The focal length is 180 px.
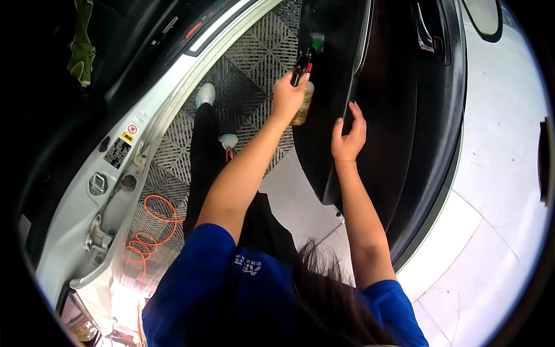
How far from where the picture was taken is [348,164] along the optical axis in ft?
1.325

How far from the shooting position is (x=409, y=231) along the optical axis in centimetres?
32.9

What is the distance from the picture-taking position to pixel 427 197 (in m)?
0.282

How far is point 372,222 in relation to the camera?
324 mm

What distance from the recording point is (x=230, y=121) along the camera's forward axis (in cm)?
106.9

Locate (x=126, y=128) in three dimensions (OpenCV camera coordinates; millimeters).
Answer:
(-442, -97, 351)

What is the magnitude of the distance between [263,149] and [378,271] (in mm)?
324

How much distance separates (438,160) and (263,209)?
54.3 centimetres

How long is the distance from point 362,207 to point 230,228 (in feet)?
0.880

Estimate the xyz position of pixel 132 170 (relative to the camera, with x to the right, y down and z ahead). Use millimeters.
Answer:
(-500, 25, 435)

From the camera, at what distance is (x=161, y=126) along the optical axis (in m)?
0.658

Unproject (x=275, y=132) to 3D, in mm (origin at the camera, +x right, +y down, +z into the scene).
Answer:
(-14, -60, 356)

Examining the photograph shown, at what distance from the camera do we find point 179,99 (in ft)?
2.081

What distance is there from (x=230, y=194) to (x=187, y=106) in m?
0.889

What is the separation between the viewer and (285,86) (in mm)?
355

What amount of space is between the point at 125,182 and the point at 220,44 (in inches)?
24.19

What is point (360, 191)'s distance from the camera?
37.3 centimetres
